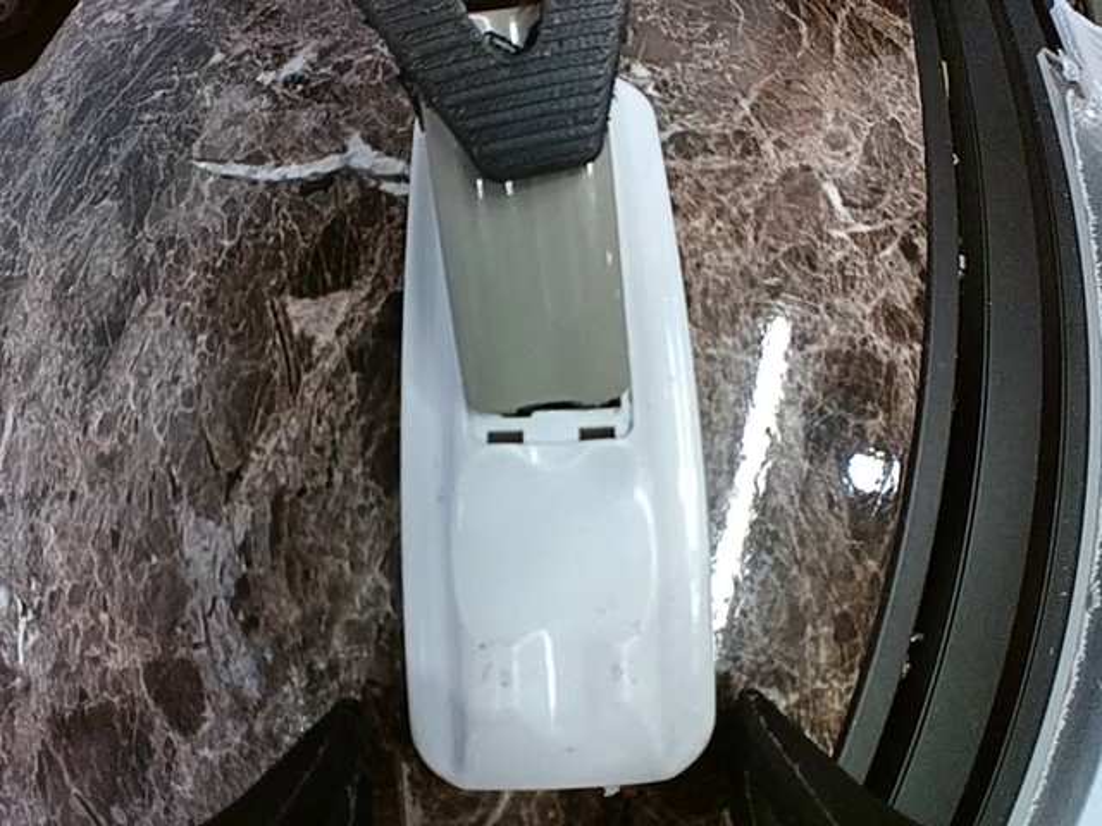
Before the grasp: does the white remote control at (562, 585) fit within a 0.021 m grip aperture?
Nope

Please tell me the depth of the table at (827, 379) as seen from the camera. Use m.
0.109 m

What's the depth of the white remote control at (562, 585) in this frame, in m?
0.080 m

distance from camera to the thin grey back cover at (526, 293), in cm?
7.5 cm

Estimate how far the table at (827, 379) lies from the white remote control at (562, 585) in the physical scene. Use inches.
2.7 in

